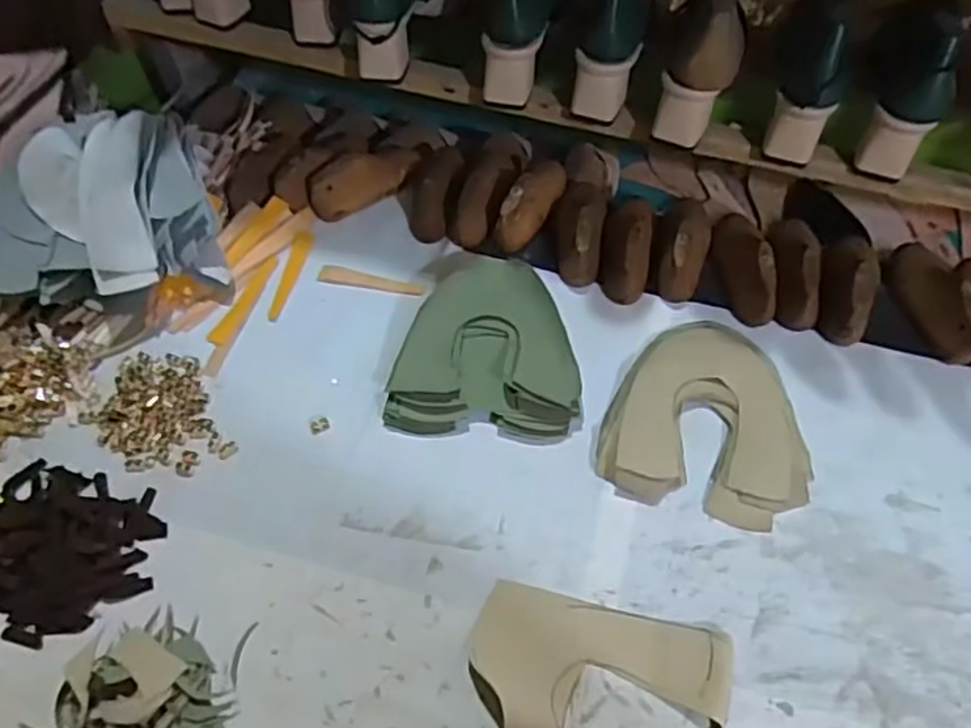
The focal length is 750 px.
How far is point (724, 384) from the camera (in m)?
0.661
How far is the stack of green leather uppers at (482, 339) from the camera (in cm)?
70.9
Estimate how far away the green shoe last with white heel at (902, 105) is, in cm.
65.2
